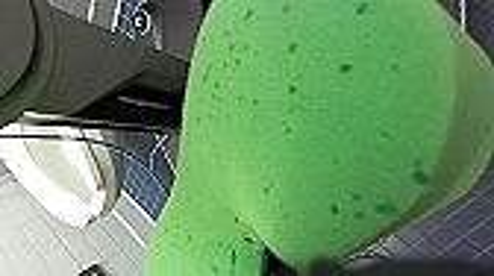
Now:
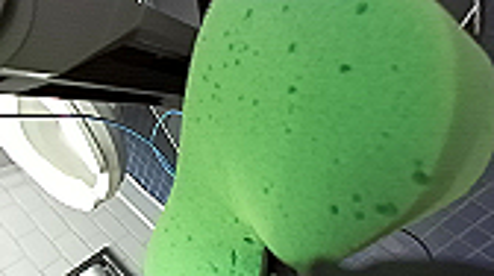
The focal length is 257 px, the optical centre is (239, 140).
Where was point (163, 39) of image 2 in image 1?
[167, 80]
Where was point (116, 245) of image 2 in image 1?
[106, 262]
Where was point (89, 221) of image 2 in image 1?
[81, 237]
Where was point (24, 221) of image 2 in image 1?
[16, 233]
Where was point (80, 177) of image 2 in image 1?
[75, 192]
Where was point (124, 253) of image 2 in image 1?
[113, 271]
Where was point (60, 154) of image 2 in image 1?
[58, 168]
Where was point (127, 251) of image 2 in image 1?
[117, 268]
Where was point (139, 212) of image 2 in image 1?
[133, 230]
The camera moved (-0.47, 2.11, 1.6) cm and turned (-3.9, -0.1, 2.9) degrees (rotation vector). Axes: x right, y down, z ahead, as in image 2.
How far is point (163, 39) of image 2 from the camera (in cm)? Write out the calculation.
Match in image 1: (167, 80)
Lens distortion: small
Without the rotation = (167, 80) rotated by (3.9, 0.1, -2.9) degrees = (163, 65)
Shift in y = 65 - 39 = 26 px
Pixels from centre = 65 - 140 = -75 px
Depth = (focal length * move down - pixels from centre * move ahead) / shift = (257 * 2.11 - (-75) * 1.6) / 26 = (542.27 - (-120)) / 26 = 662.27 / 26 = 25.5 cm
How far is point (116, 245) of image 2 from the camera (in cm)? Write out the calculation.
Match in image 1: (106, 262)
Lens distortion: small
Without the rotation = (106, 262) rotated by (3.9, 0.1, -2.9) degrees = (116, 247)
Shift in y = 247 - 245 = 2 px, too small to triangulate
Depth ~ 110.0 cm
